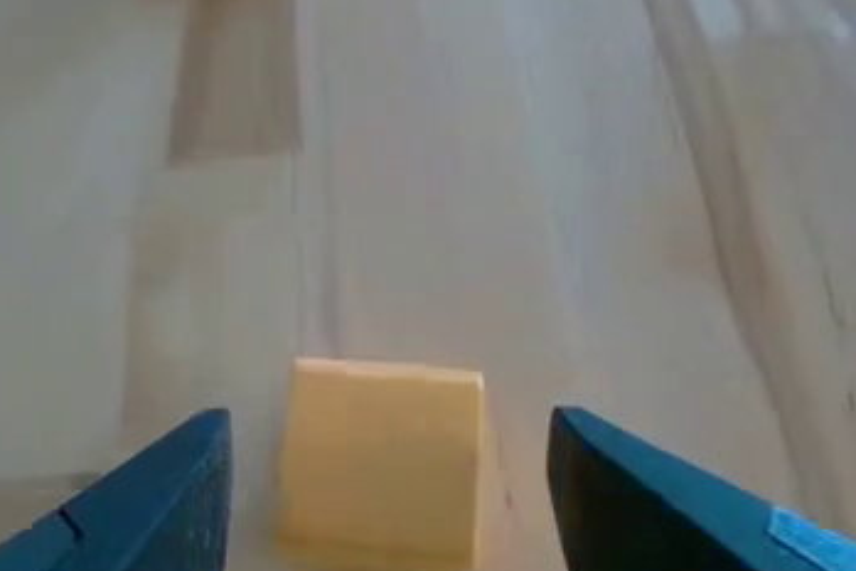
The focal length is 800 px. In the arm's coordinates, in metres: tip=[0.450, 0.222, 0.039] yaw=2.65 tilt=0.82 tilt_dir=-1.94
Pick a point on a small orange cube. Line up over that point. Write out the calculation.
Small orange cube: at (380, 466)
Spot straight below the gripper: (404, 467)
Gap right in the picture ≈ -0.004 m
Gap up in the picture ≈ 0.000 m
Picture right, in the arm's axes = (cos(yaw), sin(yaw)) = (cos(2.65), sin(2.65)) = (-0.882, 0.472)
Picture up, in the arm's axes = (-sin(yaw), cos(yaw)) = (-0.472, -0.882)
Move = gap right × picture right + gap up × picture up = -0.004 × (-0.882, 0.472) + 0.000 × (-0.472, -0.882) = (0.004, -0.002) m
Target = tip + move = (0.450, 0.222) + (0.004, -0.002) = (0.454, 0.220) m
Length of the move = √(0.004² + (-0.002)²) = 0.004 m
Lined up before moving (within 0.02 m)? 0.004 < 0.02, so yes
